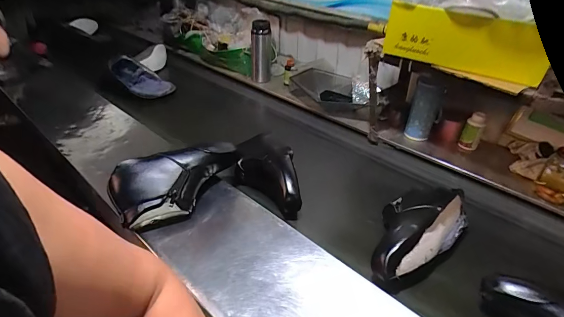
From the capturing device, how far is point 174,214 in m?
0.66

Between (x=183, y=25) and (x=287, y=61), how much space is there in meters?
0.46

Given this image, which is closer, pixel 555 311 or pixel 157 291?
pixel 157 291

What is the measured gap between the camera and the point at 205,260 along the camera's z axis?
606mm

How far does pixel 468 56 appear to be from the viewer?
709 millimetres

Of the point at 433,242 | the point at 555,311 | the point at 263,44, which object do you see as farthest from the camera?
the point at 263,44

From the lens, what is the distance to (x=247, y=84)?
133.3 centimetres

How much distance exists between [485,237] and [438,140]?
1.206ft

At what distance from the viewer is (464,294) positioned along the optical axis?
1.984 feet

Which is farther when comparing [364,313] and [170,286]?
[364,313]

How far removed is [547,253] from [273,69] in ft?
3.64

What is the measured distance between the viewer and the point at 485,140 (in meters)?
1.01

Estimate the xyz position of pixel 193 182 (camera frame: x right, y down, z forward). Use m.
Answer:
(-0.187, 0.050, 0.695)

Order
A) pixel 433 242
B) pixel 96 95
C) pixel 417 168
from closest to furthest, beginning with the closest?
pixel 433 242 → pixel 417 168 → pixel 96 95

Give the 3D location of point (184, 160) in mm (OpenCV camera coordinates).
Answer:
(-202, 5, 686)

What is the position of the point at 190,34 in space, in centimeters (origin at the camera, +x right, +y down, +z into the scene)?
(-38.0, -51.7, 137.5)

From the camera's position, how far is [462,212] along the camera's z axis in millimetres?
712

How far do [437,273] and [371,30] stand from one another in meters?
0.82

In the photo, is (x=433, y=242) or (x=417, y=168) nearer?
(x=433, y=242)

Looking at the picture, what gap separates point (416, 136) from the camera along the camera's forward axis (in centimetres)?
99.9

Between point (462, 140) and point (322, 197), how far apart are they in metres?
0.49

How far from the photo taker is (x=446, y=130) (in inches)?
39.19

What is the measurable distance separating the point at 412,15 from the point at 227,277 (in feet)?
2.20
